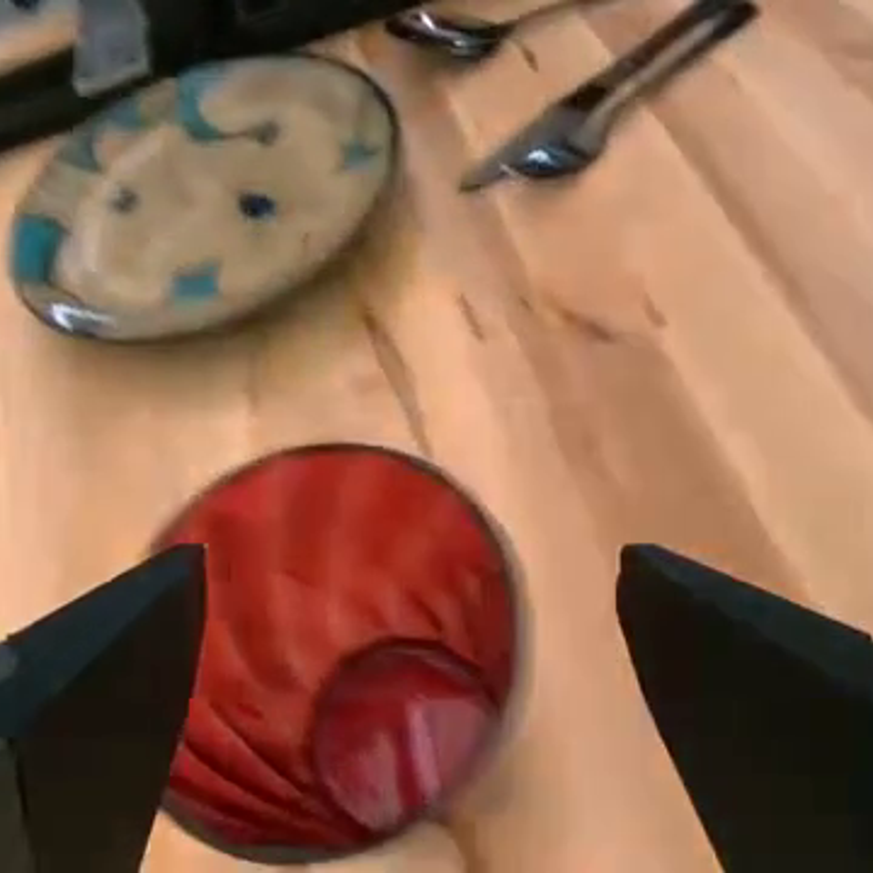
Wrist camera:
**Question:** Is the red cup at a distance of less than 10 cm from the tips of the gripper fingers? Reply YES or NO.
**Answer:** YES.

